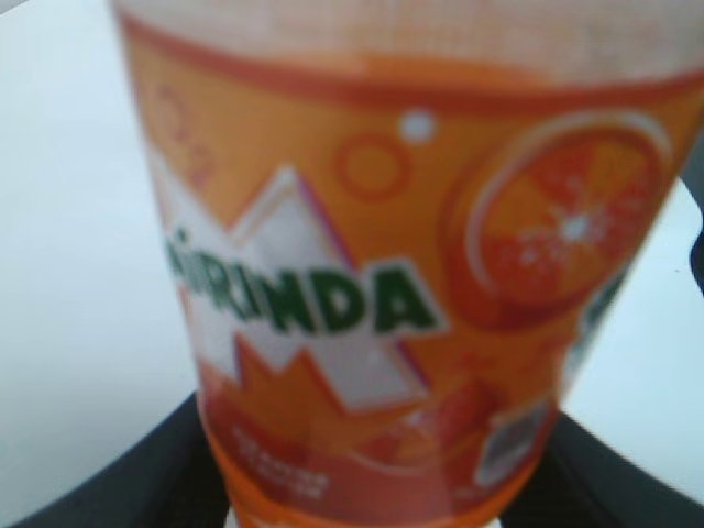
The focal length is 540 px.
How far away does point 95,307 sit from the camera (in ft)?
0.797

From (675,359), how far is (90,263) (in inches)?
10.54

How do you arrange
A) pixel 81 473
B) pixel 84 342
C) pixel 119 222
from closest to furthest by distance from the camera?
pixel 81 473 → pixel 84 342 → pixel 119 222

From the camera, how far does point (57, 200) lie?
11.68 inches

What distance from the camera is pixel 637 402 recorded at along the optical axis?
8.49 inches

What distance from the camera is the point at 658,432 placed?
0.207 meters

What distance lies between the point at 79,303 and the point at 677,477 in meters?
0.249

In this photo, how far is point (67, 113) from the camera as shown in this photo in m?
0.361

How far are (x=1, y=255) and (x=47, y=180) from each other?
0.199 ft

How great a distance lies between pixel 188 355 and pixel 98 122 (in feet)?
0.677

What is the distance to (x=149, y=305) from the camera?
24.5cm

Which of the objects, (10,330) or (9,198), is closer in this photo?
(10,330)

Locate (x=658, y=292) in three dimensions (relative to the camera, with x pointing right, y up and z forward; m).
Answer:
(0.144, -0.022, 0.257)

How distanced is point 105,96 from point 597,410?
348 millimetres

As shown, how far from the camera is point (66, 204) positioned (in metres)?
0.295

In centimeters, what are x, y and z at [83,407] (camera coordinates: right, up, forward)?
(-10.2, -6.1, 20.6)

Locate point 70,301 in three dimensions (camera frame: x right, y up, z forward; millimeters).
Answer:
(-126, -25, 245)

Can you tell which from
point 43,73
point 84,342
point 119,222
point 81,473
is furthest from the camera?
point 43,73

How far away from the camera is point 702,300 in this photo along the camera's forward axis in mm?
253

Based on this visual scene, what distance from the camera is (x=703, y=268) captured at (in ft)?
0.833

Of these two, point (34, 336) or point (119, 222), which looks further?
point (119, 222)

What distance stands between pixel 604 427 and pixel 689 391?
0.043 meters
